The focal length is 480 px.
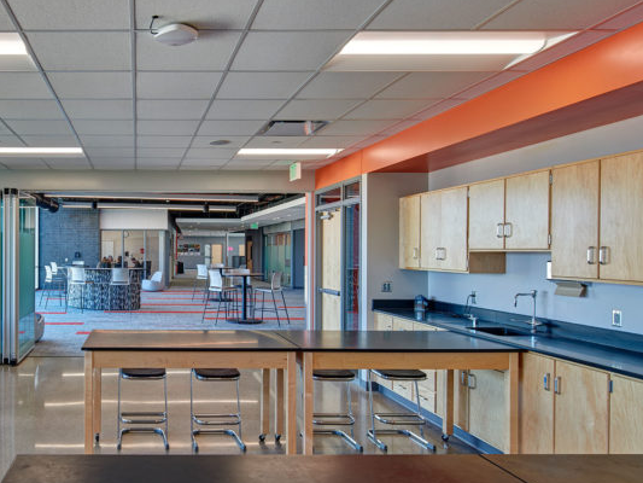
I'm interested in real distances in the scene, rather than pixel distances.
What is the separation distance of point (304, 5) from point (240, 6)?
0.31m

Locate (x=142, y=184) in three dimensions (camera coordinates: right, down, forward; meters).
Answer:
(-2.66, -0.85, 6.90)

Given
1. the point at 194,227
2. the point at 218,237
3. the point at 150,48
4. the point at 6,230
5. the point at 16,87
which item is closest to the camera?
the point at 150,48

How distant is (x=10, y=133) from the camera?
4.56 metres

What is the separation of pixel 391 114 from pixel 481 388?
7.95 ft

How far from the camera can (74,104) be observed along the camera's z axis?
12.2 feet

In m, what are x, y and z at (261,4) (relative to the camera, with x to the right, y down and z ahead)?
(-0.30, -1.14, 2.33)

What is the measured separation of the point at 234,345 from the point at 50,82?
227 cm

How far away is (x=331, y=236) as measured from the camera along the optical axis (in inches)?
265

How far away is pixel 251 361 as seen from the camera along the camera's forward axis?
330 centimetres

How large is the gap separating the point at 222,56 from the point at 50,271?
1339cm

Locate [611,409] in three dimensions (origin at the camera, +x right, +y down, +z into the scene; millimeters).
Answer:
(1633, 961, 2854)

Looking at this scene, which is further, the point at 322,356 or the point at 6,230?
the point at 6,230

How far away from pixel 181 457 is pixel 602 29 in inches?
117

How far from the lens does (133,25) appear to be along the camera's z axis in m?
2.46

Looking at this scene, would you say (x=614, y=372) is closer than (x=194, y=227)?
Yes

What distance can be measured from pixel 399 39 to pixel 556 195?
1643 millimetres

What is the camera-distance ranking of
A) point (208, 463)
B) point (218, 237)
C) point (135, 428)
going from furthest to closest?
point (218, 237)
point (135, 428)
point (208, 463)

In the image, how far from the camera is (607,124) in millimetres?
3635

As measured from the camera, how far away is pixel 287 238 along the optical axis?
19652 mm

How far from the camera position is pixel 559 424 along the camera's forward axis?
10.5 ft

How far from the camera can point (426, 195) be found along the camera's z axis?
5.10m
